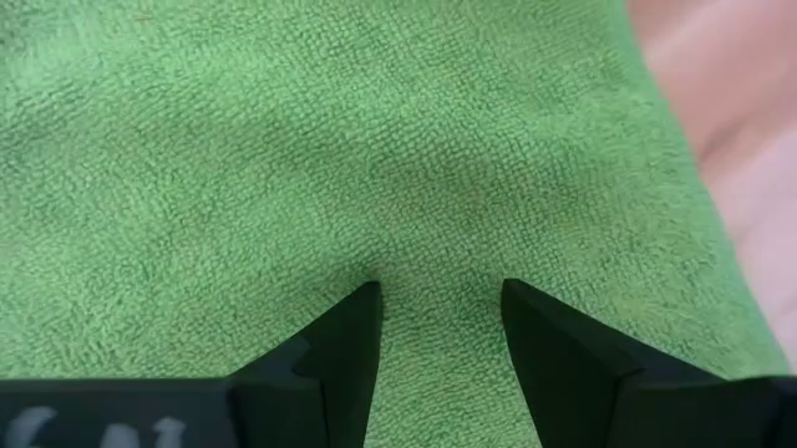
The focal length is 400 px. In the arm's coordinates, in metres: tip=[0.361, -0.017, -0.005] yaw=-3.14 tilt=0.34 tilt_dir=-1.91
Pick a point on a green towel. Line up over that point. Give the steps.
Green towel: pixel (272, 151)
Spot straight below the gripper: (438, 298)
Error right in the image ≈ -0.044 m
Error up in the image ≈ 0.039 m
Image right, in the arm's axes = (cos(yaw), sin(yaw)) = (cos(-3.14), sin(-3.14)) = (-1.000, -0.002)
Image up, in the arm's axes = (-sin(yaw), cos(yaw)) = (0.002, -1.000)
Move = error right · image right + error up · image up = -0.044 · (-1.000, -0.002) + 0.039 · (0.002, -1.000) = (0.044, -0.039) m
Goal = tip + move = (0.361, -0.017) + (0.044, -0.039) = (0.405, -0.056) m
Distance to move = √(0.044² + (-0.039)²) = 0.059 m
Lined up before the move (within 0.02 m)? 0.059 ≥ 0.02, so no
